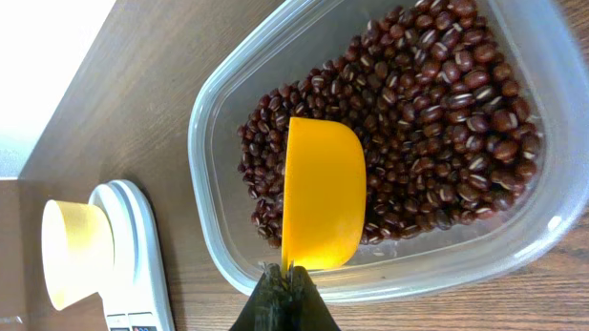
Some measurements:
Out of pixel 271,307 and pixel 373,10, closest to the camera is pixel 271,307.
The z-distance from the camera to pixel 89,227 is 32.3 cm.
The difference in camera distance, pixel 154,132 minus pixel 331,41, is 22.4 cm.
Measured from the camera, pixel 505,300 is 14.2 cm away.
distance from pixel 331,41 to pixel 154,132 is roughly 29.0 cm
